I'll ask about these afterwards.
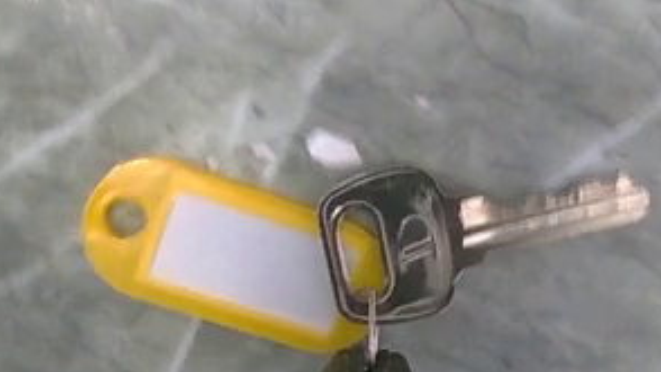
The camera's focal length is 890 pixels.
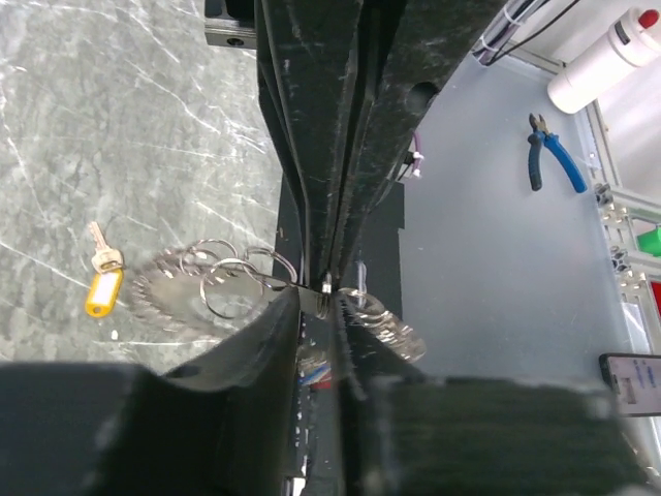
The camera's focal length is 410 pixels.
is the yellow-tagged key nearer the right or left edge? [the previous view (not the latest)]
left
